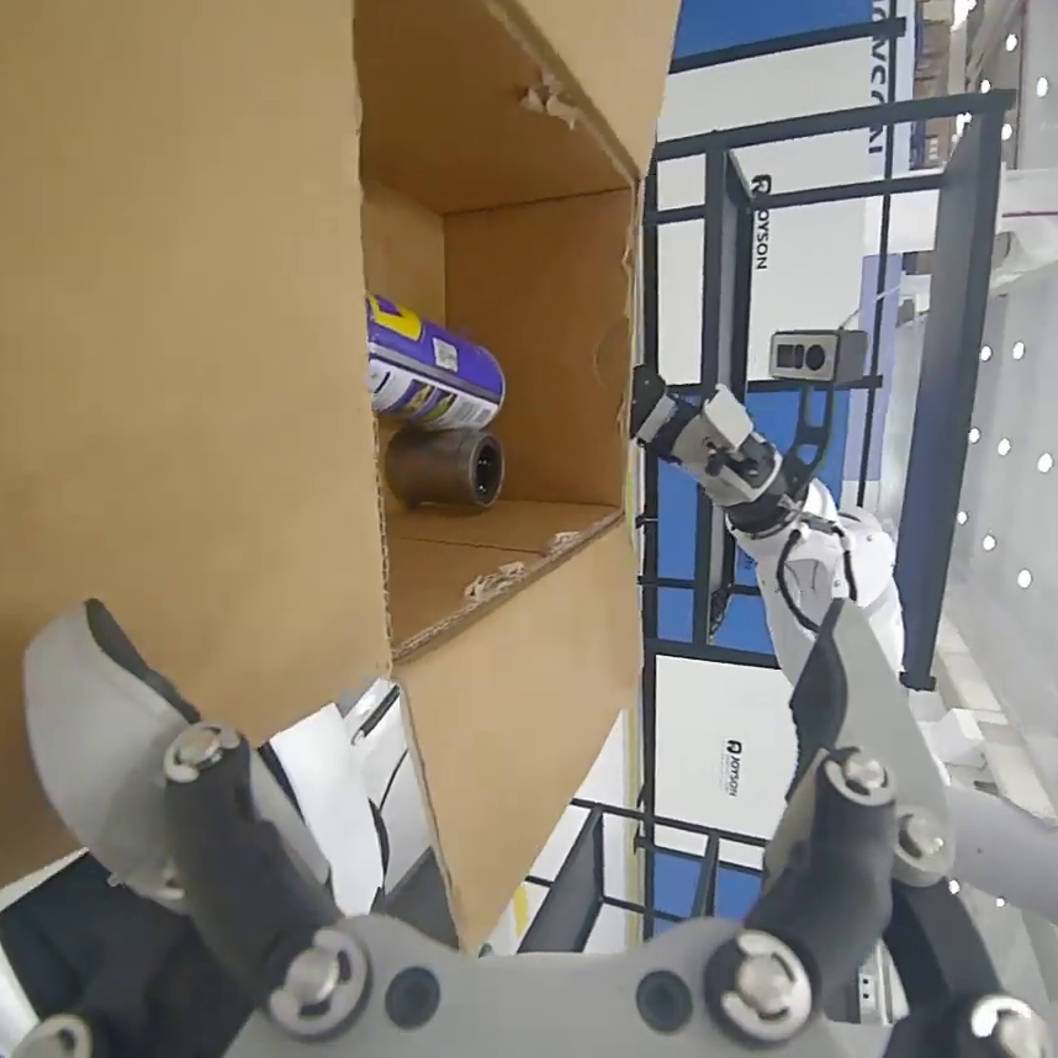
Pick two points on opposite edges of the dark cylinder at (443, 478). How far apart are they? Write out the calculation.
Real size ≈ 5.4 cm
Endpoints: (443, 508), (445, 430)
Apparent size = √((445 - 443)² + (508 - 430)²) = 78 px
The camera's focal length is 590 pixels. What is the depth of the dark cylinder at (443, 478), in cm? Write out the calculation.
Depth = focal length · real size / apparent size = 590 · 5.4 / 78 = 40.8 cm
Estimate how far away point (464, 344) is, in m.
0.381
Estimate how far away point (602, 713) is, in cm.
36.3
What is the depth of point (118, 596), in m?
0.114
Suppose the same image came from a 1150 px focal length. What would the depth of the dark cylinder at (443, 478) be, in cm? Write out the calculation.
Depth = focal length · real size / apparent size = 1150 · 5.4 / 78 = 79.6 cm
